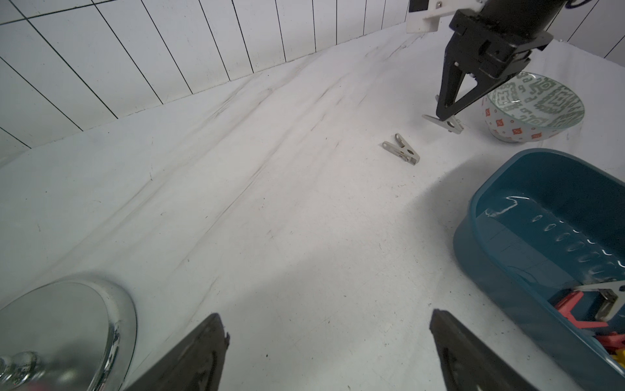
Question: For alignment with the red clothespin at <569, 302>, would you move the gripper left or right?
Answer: right

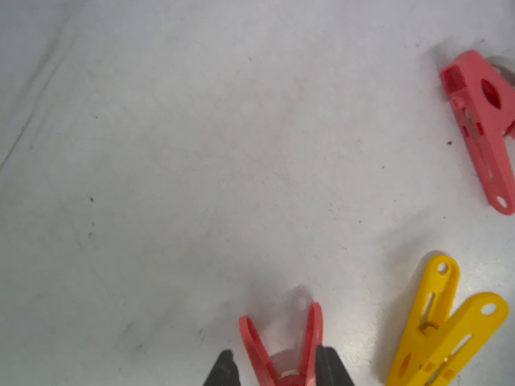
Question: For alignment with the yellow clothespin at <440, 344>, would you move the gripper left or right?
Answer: right

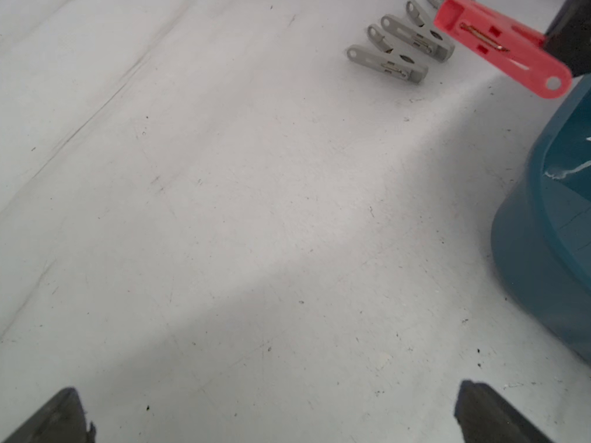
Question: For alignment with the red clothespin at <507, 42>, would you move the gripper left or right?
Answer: right

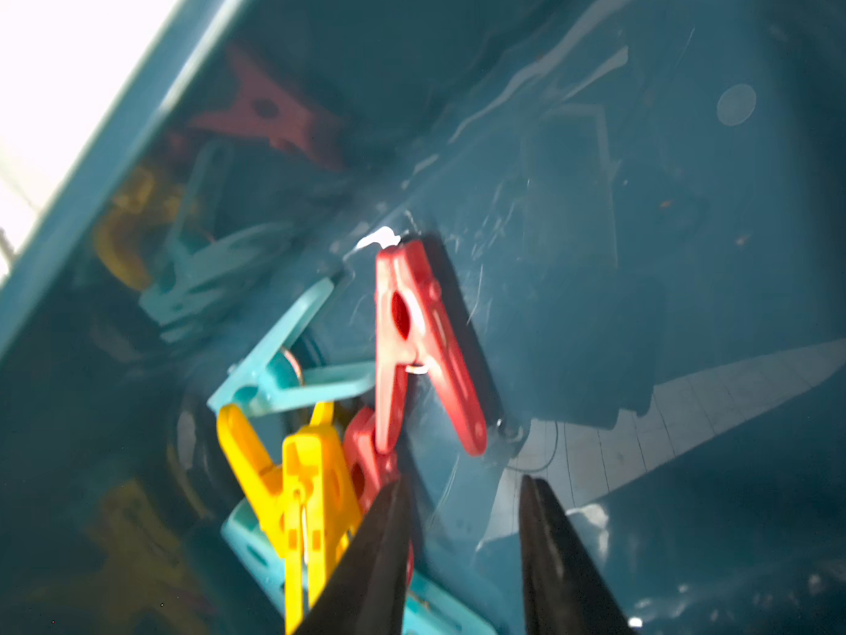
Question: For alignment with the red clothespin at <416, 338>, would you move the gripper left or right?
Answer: left

